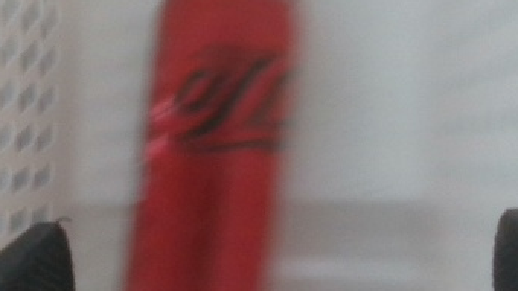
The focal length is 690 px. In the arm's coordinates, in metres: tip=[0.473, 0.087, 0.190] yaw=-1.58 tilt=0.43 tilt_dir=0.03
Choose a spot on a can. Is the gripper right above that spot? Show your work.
Can: at (215, 166)
Going straight down, the gripper lands at: (283, 206)
Gap right in the image ≈ -0.022 m
Gap up in the image ≈ 0.014 m
Image right, in the arm's axes = (cos(yaw), sin(yaw)) = (cos(-1.58), sin(-1.58)) = (-0.009, -1.000)
Image up, in the arm's axes = (-sin(yaw), cos(yaw)) = (1.000, -0.009)
Move = gap right * image right + gap up * image up = -0.022 * (-0.009, -1.000) + 0.014 * (1.000, -0.009) = (0.014, 0.022) m
Goal = tip + move = (0.473, 0.087) + (0.014, 0.022) = (0.487, 0.109) m
Length of the move = sqrt(0.014^2 + 0.022^2) = 0.026 m
Lined up (within 0.02 m)? 0.026 >= 0.02, so no
